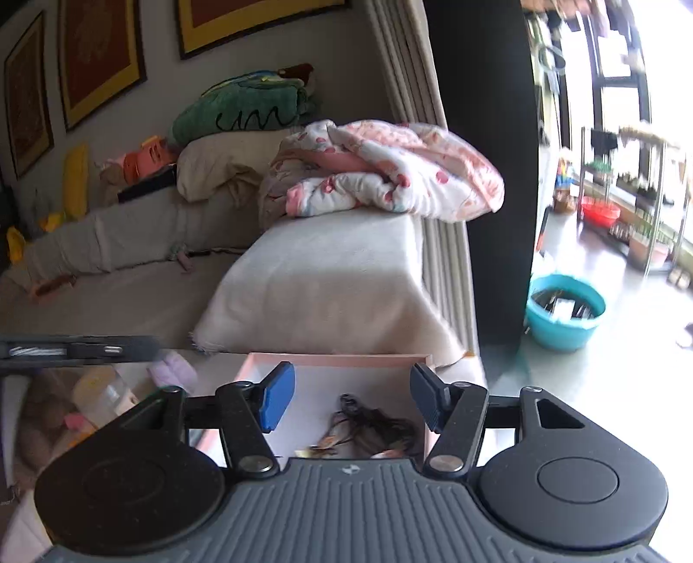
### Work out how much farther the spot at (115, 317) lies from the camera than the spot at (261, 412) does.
~670 millimeters

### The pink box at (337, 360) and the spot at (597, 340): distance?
~1248 millimeters

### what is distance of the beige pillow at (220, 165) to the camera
~857 millimeters

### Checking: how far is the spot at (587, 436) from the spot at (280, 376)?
~100 millimeters

